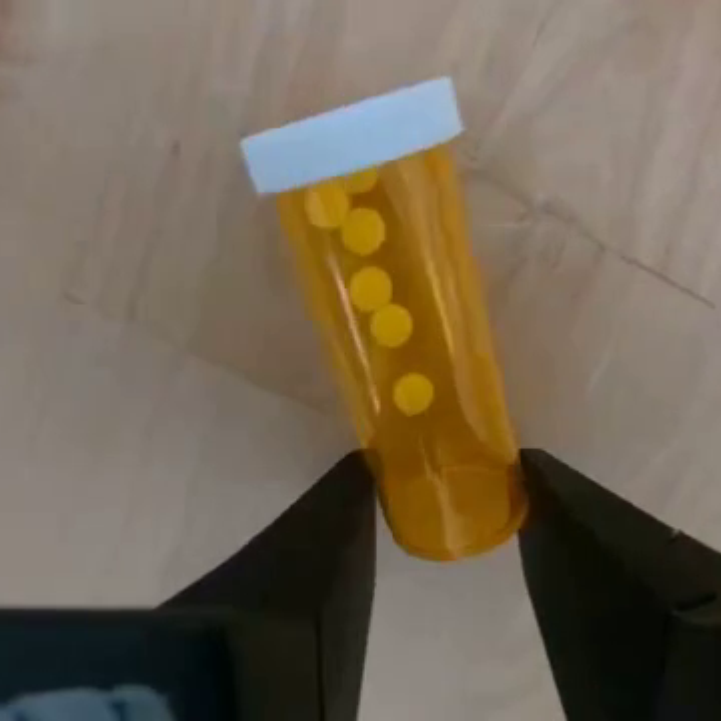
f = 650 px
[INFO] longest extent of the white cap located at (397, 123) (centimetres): 2.5
